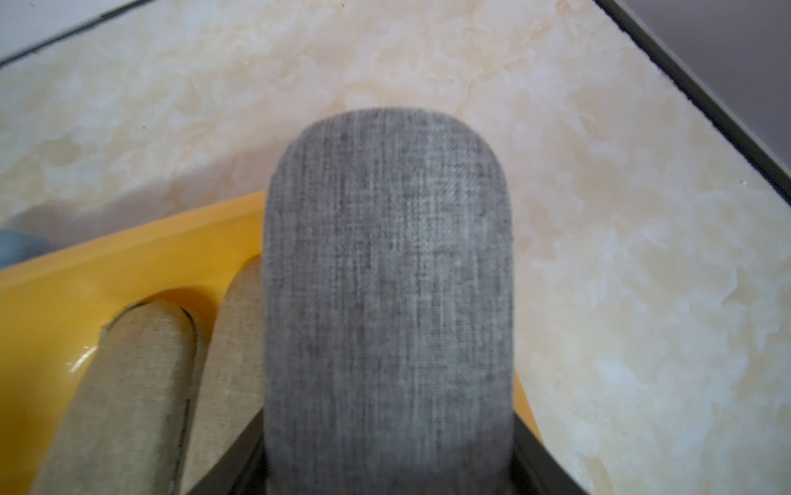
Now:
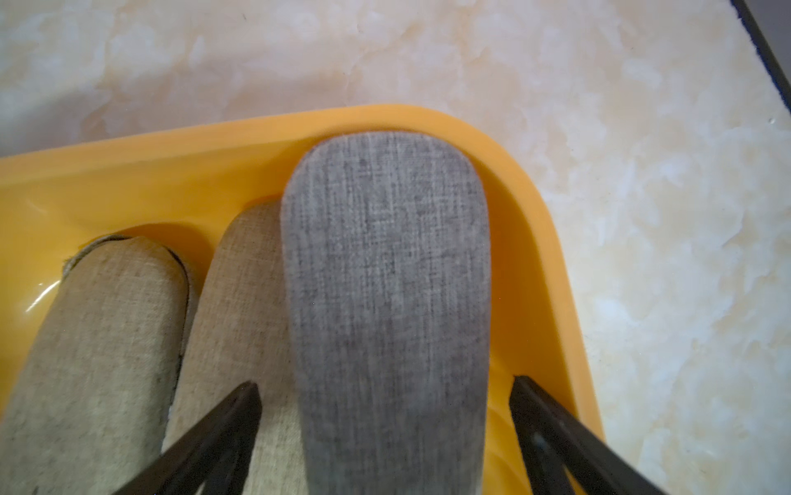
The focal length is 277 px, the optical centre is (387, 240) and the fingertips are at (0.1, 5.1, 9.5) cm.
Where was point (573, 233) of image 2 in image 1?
[565, 297]
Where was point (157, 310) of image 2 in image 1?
[170, 357]
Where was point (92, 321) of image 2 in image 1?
[119, 371]
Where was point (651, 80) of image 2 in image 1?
[617, 157]
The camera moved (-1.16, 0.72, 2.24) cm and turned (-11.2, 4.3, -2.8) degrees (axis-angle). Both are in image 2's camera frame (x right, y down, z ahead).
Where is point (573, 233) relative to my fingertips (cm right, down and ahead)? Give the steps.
In image 1: (565, 297)
Lens distortion: small
With the camera's turn undone = (565, 297) rotated by (11.2, -4.3, 2.8) degrees = (532, 248)
Disparity in x = 532 - 573 = -41 px
Pixels from centre = 532 - 387 = 145 px
Depth = (focal length × move right - pixels from centre × move ahead) / disparity = (277 × (-1.16) - 145 × 2.24) / (-41) = (-321.32 - 324.8) / (-41) = -646.12 / (-41) = 15.8 cm
Right of the camera = (x - centre x) × depth / focal length = (573 - 387) × 15.8 / 277 = 10.6 cm
Down from the camera = (y - centre y) × depth / focal length = (233 - 240) × 15.8 / 277 = -0.4 cm
Offset = (right, down, depth) - fingertips = (10.6, -0.4, 15.8) - (0.1, 5.1, 9.5) = (10.5, -5.5, 6.3) cm
Between the fingers? no
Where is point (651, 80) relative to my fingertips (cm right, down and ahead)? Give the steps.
In image 1: (617, 157)
Lens distortion: small
With the camera's turn undone = (617, 157) rotated by (11.2, -4.3, 2.8) degrees = (604, 112)
Disparity in x = 604 - 651 = -47 px
Pixels from centre = 604 - 387 = 217 px
Depth = (focal length × move right - pixels from centre × move ahead) / disparity = (277 × (-1.16) - 217 × 2.24) / (-47) = (-321.32 - 486.08) / (-47) = -807.4 / (-47) = 17.2 cm
Right of the camera ≈ 16.5 cm
Down from the camera ≈ -9.3 cm
Offset = (right, down, depth) - fingertips = (16.5, -9.3, 17.2) - (0.1, 5.1, 9.5) = (16.4, -14.4, 7.7) cm
Between the fingers? no
